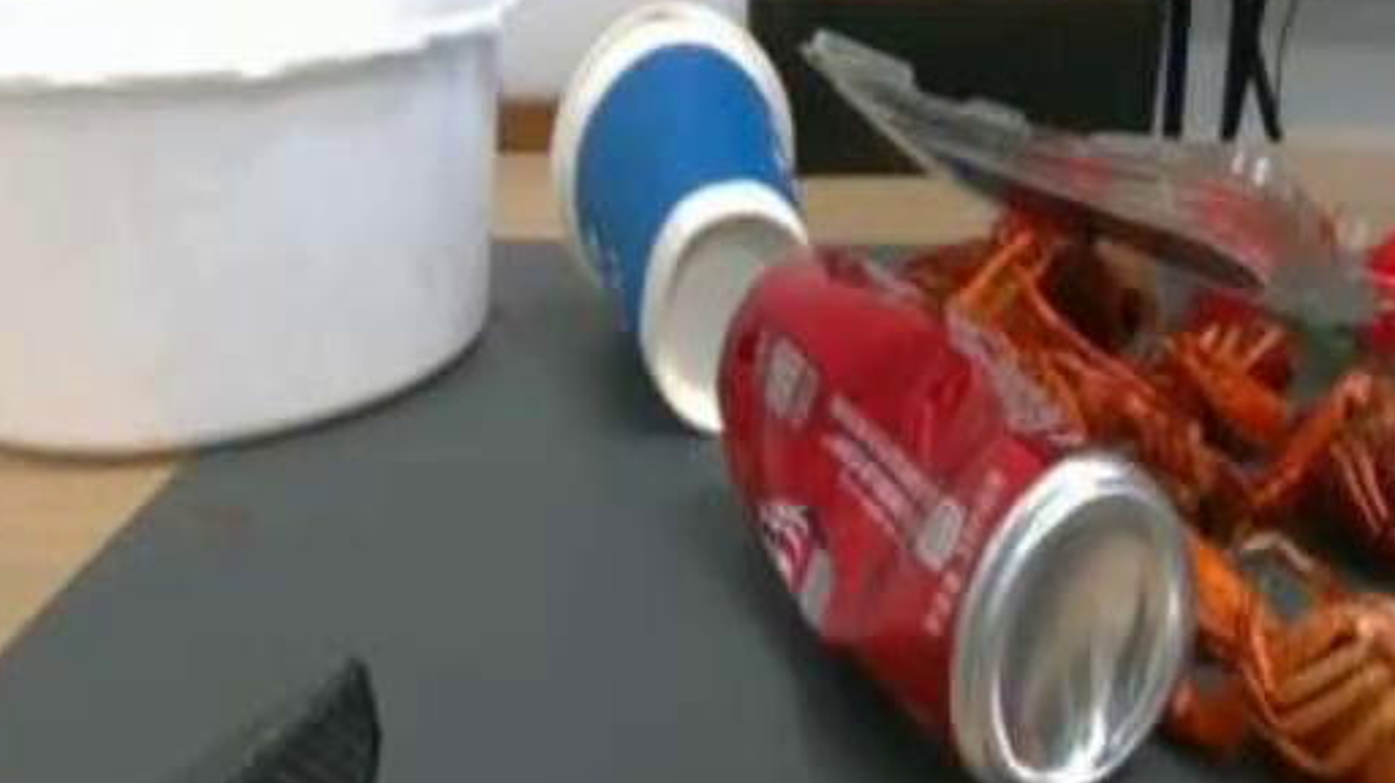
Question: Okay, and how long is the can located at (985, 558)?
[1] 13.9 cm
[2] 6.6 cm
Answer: 1

